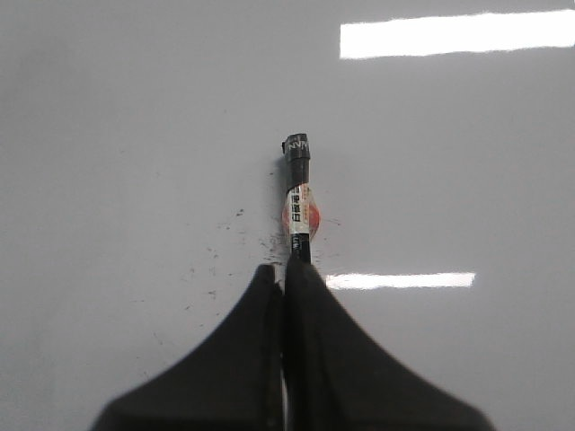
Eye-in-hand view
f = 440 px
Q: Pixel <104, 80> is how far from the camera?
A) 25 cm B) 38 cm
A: B
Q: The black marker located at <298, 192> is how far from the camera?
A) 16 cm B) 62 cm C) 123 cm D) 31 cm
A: D
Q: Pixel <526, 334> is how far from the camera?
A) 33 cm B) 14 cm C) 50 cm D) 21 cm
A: A
